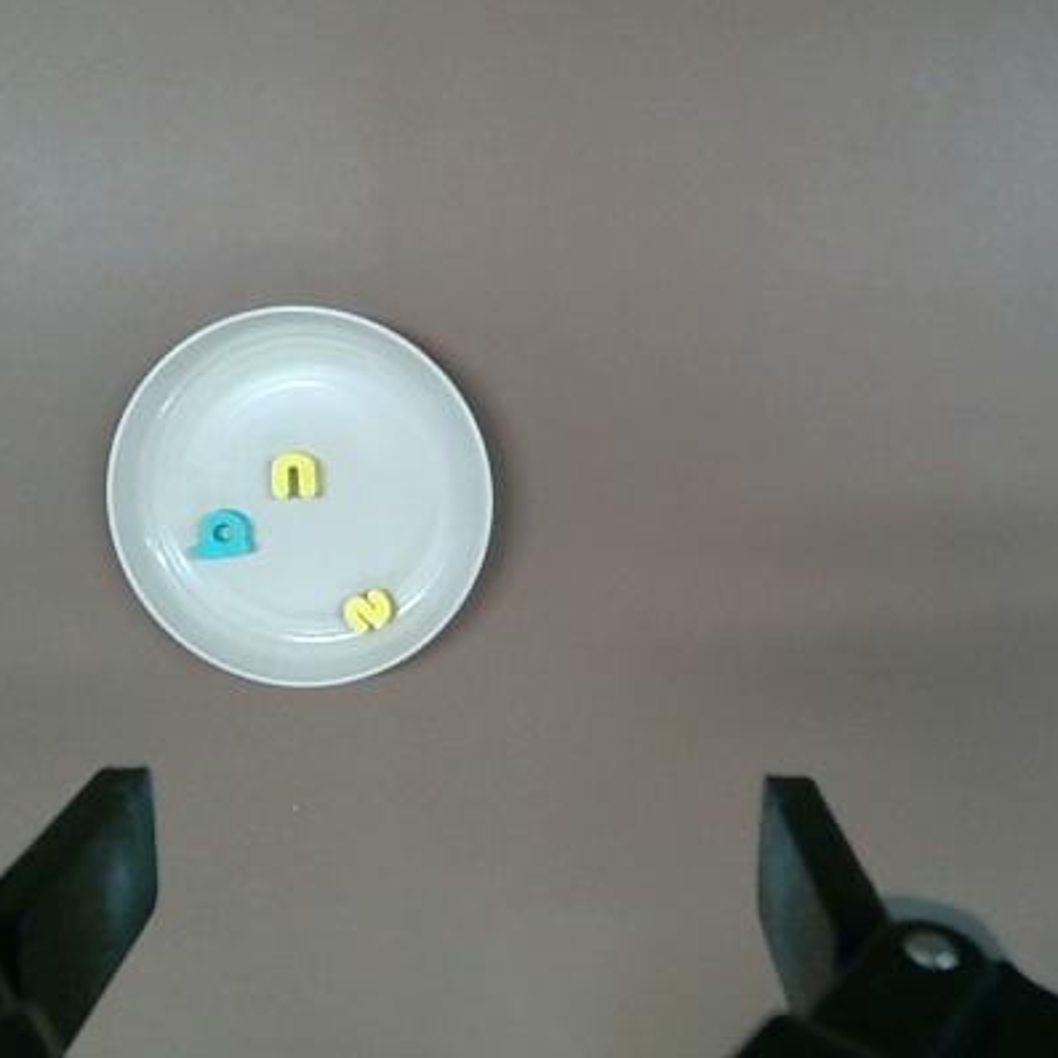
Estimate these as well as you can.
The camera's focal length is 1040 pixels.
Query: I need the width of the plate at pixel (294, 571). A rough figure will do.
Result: I'd estimate 20 cm.
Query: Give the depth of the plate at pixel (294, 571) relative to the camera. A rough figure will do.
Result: About 55 cm from the camera.
